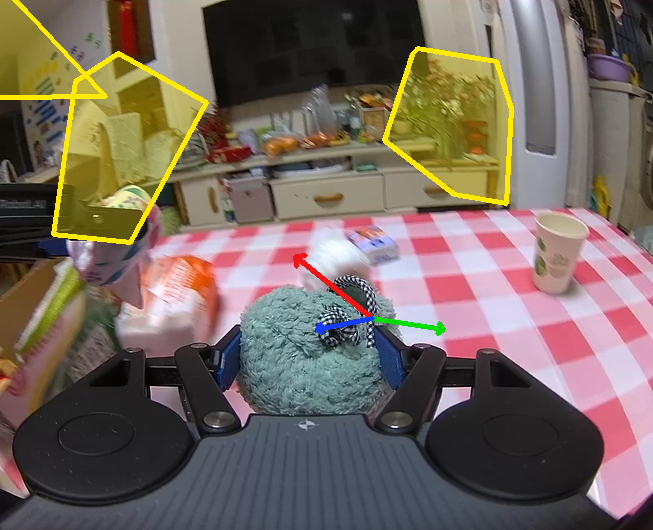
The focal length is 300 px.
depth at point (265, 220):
149 centimeters
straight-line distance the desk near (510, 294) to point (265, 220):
129 centimeters
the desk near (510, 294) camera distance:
29 centimeters
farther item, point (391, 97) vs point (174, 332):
point (391, 97)
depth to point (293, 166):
142 centimeters
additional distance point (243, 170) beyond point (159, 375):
135 centimeters
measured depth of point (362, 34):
122 centimeters
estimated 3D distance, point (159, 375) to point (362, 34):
166 centimeters
